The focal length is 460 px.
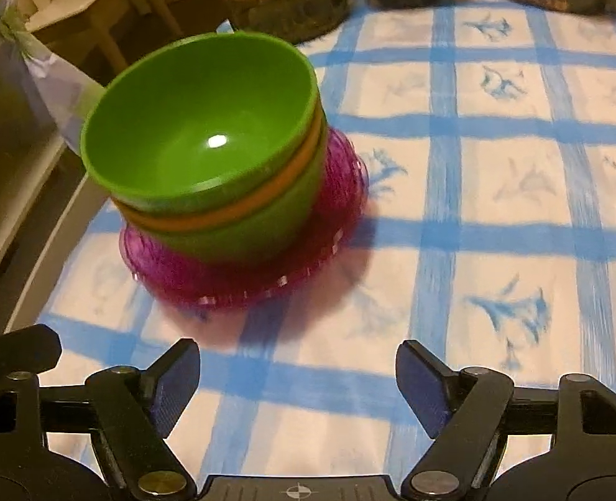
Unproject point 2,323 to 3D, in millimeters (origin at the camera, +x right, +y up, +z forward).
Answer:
(-541, -134, 692)

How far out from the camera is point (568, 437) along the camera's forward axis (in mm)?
64

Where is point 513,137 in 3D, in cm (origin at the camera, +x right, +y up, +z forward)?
(17.3, 9.4, 35.6)

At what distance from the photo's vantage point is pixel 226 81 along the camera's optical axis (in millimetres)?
317

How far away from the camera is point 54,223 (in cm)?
80.5

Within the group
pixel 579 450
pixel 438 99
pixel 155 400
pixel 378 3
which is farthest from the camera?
pixel 378 3

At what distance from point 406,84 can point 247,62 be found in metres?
0.186

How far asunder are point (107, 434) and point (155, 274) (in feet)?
0.807

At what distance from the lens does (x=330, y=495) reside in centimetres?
5.7

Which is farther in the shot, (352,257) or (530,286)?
(352,257)

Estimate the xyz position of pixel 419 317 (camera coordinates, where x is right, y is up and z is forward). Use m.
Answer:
(0.071, -0.043, 0.291)

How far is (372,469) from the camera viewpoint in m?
0.244

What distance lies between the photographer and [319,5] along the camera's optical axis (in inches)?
19.61

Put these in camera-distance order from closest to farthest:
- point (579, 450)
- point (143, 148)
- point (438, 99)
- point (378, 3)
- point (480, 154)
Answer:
1. point (579, 450)
2. point (143, 148)
3. point (480, 154)
4. point (438, 99)
5. point (378, 3)

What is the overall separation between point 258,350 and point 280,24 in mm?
387

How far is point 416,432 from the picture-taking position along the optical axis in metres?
0.250

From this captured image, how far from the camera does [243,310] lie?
0.328 metres

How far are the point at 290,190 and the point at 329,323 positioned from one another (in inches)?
3.80

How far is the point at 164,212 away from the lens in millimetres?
245

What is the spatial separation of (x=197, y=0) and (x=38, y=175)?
1.480m

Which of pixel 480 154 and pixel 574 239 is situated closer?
pixel 574 239

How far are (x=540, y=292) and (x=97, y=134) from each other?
0.304 metres

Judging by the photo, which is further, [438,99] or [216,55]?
[438,99]
